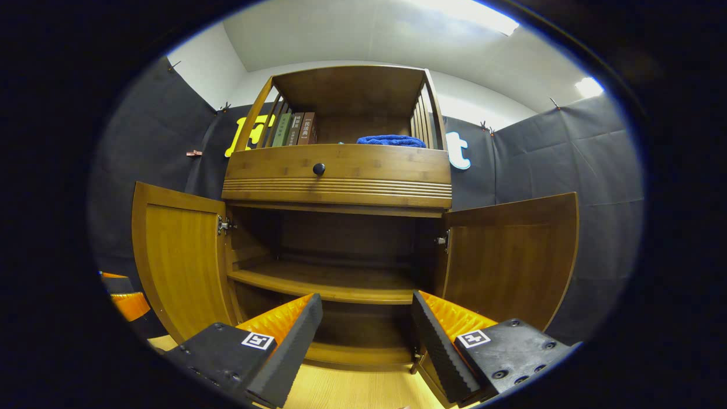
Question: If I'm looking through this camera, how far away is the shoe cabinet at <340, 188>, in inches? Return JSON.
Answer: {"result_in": 14.9}

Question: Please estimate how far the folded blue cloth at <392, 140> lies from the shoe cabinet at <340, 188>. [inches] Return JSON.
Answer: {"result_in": 9.6}

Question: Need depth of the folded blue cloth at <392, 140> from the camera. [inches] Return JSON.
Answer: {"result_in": 19.7}

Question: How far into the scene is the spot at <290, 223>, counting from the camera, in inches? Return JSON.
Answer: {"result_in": 30.2}

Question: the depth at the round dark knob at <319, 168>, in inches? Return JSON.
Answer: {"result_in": 14.5}

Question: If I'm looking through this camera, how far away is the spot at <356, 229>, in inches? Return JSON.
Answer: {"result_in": 30.3}

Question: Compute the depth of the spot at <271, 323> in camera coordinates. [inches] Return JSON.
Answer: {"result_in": 3.3}

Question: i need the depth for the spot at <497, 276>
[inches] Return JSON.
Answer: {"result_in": 7.6}

